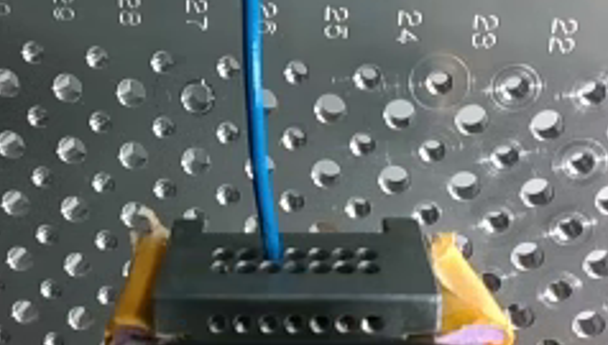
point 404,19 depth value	210mm
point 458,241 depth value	231mm
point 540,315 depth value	235mm
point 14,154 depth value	241mm
